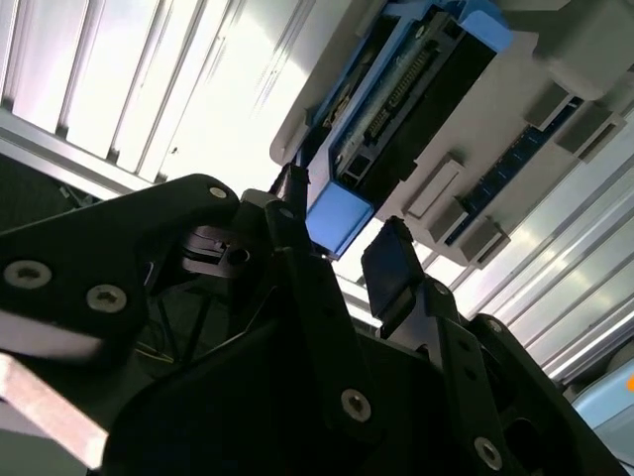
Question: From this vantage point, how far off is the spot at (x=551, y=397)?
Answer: Roughly 9.5 cm

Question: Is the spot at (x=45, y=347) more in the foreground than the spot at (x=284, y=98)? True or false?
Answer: True

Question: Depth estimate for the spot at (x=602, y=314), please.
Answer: Roughly 39.6 cm

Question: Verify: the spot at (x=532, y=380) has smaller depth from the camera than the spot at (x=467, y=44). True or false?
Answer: True

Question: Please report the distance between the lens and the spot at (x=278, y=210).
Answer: Roughly 11.3 cm

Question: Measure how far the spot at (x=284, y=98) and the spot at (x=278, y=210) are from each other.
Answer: Roughly 19.9 cm

